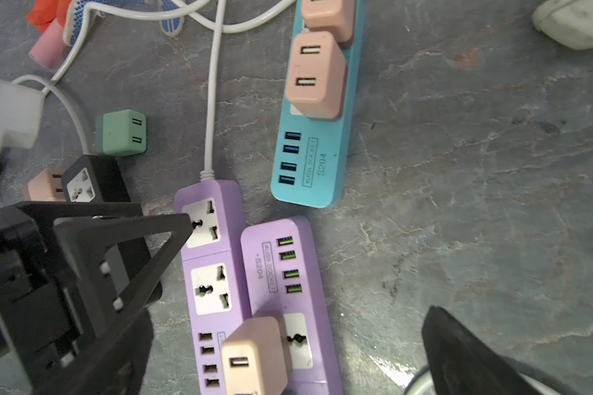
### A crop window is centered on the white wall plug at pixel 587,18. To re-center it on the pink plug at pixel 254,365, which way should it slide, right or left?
left

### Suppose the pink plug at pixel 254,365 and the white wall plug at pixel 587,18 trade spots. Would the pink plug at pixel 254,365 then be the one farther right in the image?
yes

